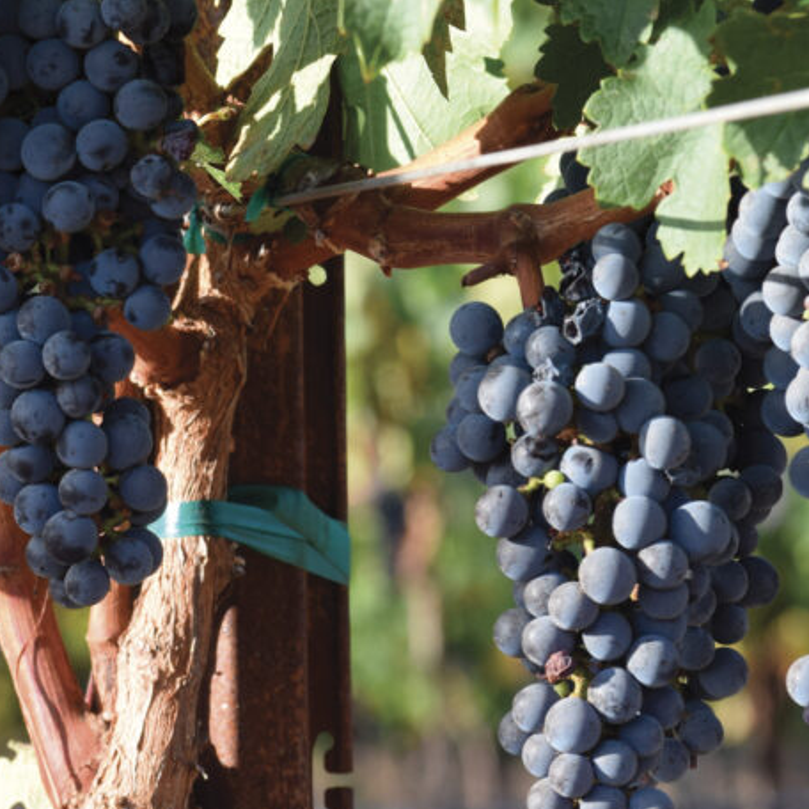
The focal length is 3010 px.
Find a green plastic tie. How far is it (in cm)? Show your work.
Position in the image: (267, 527)
Edge pixels: (169, 506), (350, 547)
Apparent span = √((350 − 169)² + (547 − 506)²) = 186 px
Physical span ≈ 5.3 cm
Depth = focal length × physical span ÷ apparent span = 3010 × 5.3 ÷ 186 = 85.8 cm
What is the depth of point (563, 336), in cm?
75.3
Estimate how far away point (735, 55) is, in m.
0.708
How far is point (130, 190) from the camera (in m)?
0.743
